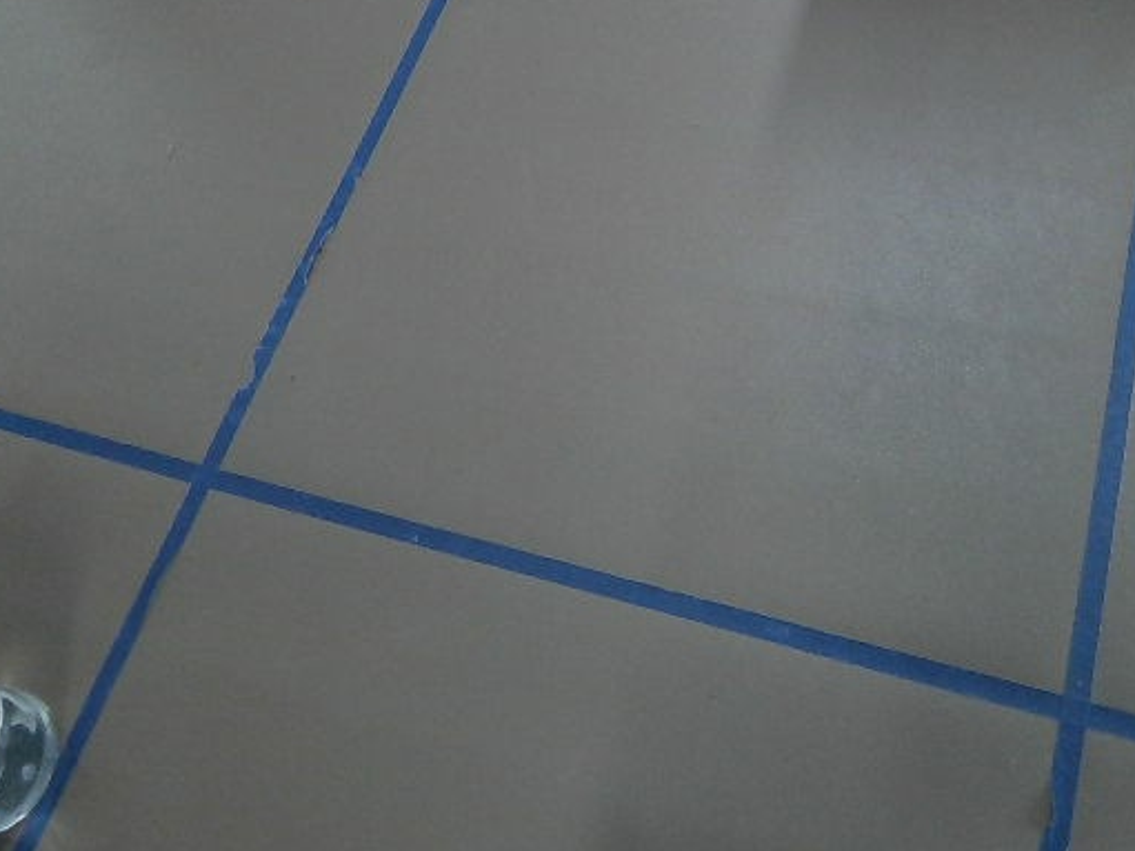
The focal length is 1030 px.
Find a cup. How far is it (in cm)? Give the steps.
Pixel: (12, 732)
Edges: (14, 689), (14, 823)
Size in pixels = 823 - 689 = 134 px
True size ≈ 5.4 cm
Distance = focal length · true size / size in pixels = 1030 · 5.4 / 134 = 41.5 cm
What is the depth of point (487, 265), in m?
0.520
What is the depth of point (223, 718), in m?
0.443
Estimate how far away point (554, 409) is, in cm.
48.4
